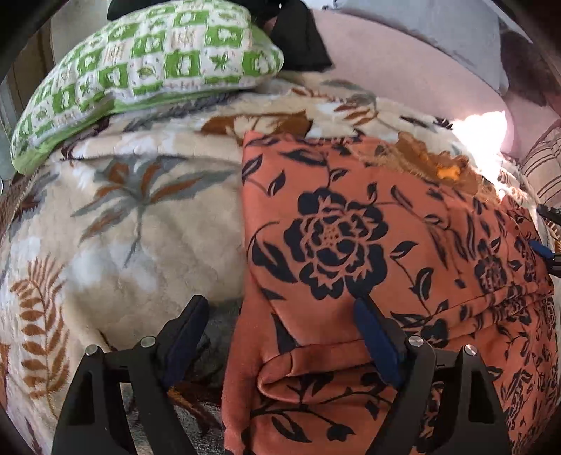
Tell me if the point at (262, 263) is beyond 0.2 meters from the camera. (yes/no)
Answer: no
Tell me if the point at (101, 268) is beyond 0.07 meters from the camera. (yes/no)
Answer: yes
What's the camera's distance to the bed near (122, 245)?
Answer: ~0.132 meters
